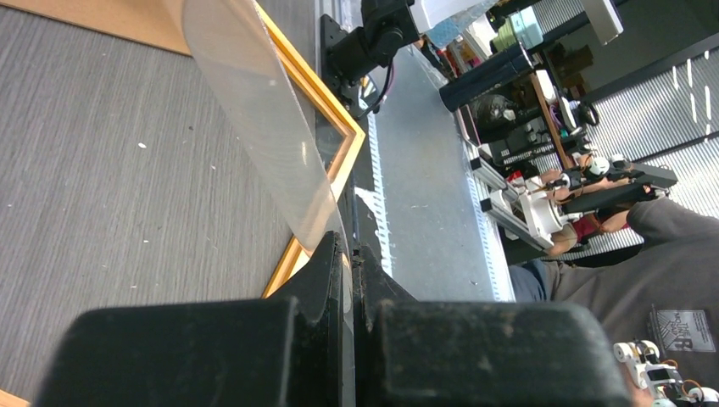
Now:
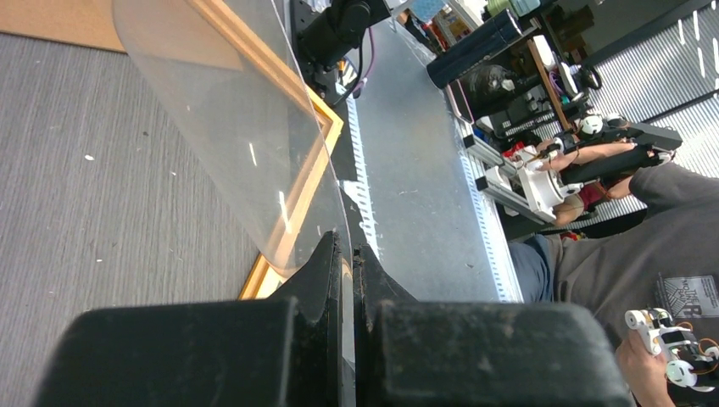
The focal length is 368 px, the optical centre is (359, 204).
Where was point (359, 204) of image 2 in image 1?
[376, 213]
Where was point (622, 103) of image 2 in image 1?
[618, 141]
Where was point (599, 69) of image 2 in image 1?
[596, 106]
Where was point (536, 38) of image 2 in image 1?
[538, 72]
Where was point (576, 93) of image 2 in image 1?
[575, 128]
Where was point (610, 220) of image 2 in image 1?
[602, 254]
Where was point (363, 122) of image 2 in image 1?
[381, 136]
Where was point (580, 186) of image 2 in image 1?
[579, 215]
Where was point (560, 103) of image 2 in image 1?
[559, 136]
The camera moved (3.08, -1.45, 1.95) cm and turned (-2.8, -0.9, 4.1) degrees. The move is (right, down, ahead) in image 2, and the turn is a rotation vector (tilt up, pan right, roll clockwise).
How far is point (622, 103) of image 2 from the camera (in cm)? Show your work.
Same point in image 1: (618, 141)
Lens distortion: small
With the camera's turn undone = (618, 141) rotated by (2.8, 0.9, -4.1) degrees = (624, 102)
Disparity in x = 624 - 622 = 2 px, too small to triangulate
Depth by eye ≈ 342.4 cm
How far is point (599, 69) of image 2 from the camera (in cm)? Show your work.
Same point in image 1: (596, 106)
Lens distortion: small
With the camera's turn undone = (596, 106) rotated by (2.8, 0.9, -4.1) degrees = (600, 68)
Disparity in x = 600 - 599 = 1 px, too small to triangulate
Depth by eye ≈ 364.0 cm
